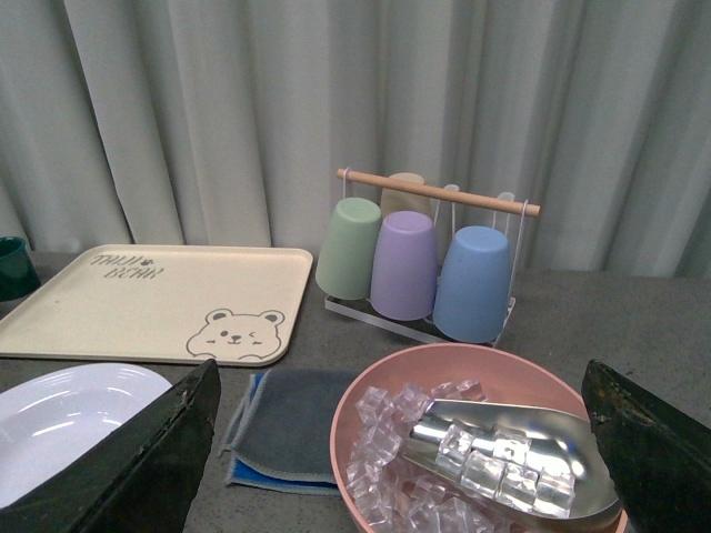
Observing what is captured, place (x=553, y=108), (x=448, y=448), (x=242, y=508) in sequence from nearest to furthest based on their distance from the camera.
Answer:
(x=448, y=448) < (x=242, y=508) < (x=553, y=108)

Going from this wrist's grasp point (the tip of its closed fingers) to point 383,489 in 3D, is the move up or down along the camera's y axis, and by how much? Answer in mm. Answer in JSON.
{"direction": "down", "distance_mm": 133}

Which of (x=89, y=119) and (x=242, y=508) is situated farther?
(x=89, y=119)

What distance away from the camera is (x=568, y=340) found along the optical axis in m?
0.55

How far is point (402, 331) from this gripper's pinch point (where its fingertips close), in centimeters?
46.0

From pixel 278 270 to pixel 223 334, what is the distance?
16.3 centimetres

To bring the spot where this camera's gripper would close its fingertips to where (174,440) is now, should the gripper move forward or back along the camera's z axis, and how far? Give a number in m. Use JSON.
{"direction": "back", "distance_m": 0.022}

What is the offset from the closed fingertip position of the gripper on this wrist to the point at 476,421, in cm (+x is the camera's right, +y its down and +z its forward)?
(8.4, 9.1, 23.6)

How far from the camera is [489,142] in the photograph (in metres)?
0.65

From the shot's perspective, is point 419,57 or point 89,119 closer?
point 419,57

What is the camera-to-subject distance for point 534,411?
32.4 centimetres

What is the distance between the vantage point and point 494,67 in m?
0.60

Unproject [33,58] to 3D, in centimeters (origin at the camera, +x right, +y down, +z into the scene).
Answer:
(-42.7, -28.4, 58.1)

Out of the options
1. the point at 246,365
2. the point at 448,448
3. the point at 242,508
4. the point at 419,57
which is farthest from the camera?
the point at 419,57

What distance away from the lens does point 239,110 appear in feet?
1.98

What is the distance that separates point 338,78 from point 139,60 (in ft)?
0.89

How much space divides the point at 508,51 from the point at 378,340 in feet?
1.36

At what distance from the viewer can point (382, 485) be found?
317 mm

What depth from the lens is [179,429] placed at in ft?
0.26

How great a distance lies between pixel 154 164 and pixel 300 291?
0.967ft

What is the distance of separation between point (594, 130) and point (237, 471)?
623 mm

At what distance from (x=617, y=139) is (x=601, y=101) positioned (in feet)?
0.18

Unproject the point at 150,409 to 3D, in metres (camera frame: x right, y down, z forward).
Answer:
(-0.038, 0.025, 0.080)

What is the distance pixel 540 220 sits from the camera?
71.6 cm

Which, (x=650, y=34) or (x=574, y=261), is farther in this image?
(x=574, y=261)

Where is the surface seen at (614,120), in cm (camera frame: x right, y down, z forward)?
(35.2, -20.7, 59.6)

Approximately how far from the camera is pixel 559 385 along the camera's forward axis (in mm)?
352
